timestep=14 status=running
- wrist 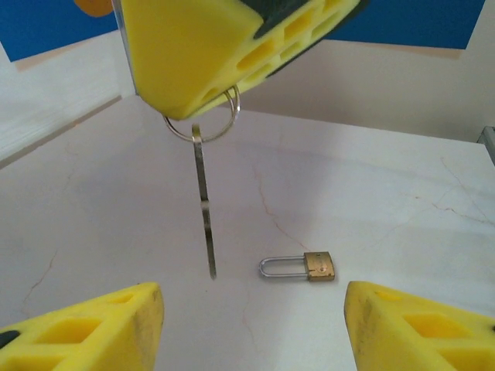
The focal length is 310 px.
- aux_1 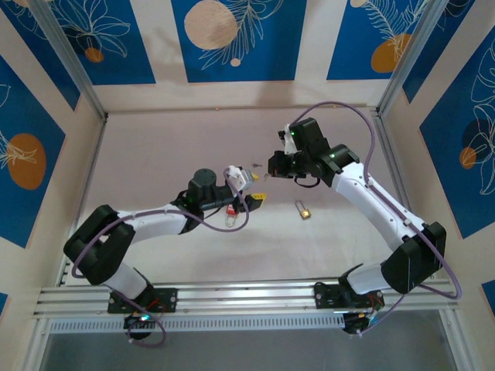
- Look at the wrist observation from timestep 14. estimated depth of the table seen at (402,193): 40 cm
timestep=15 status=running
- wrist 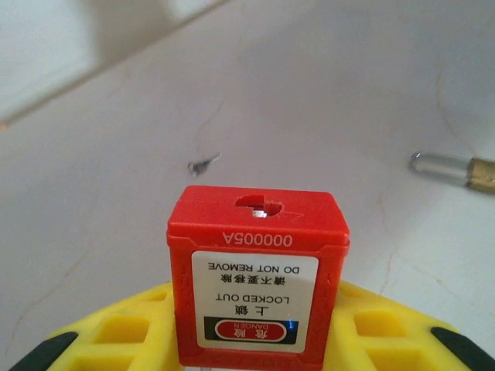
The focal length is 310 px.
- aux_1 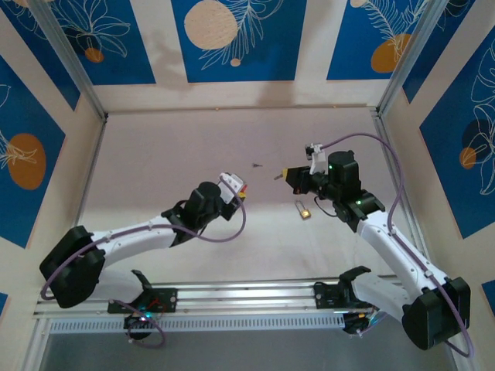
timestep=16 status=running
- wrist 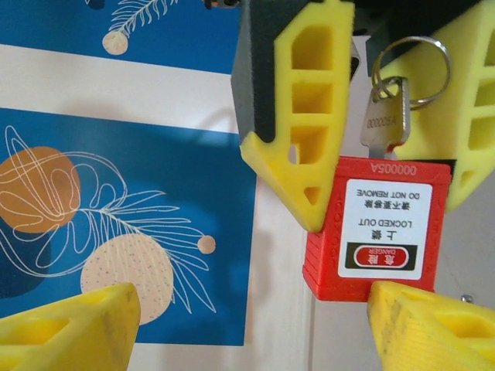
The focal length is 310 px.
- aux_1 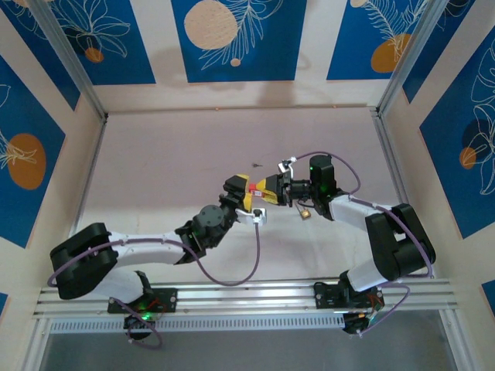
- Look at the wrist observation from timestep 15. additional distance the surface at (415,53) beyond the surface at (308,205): 31 cm
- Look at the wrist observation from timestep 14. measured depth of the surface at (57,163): 48 cm
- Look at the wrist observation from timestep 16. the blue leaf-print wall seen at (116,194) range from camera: 59 cm
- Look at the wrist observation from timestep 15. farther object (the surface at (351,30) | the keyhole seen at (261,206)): the surface at (351,30)
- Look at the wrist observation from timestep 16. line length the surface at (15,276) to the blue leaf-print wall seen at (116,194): 23 cm
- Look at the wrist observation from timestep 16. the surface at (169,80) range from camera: 62 cm
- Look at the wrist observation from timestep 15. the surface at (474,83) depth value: 33 cm
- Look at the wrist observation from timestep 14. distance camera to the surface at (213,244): 34 cm
